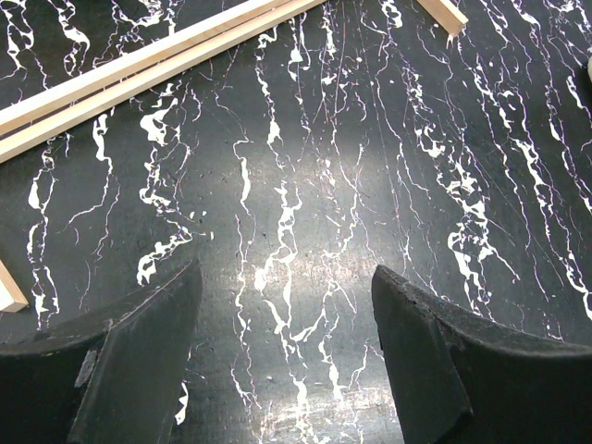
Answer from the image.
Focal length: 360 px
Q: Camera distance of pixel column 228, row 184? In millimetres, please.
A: About 370 mm from the camera.
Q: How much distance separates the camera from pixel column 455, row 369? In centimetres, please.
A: Its depth is about 7.2 cm.
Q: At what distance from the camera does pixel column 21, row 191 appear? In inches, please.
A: The camera is 13.1 in from pixel column 21, row 191.
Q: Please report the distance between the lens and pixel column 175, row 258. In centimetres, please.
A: It's roughly 33.9 cm from the lens.
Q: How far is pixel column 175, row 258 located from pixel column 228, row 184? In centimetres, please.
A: Roughly 9.0 cm in a straight line.
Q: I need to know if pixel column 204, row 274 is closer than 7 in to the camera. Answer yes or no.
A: No
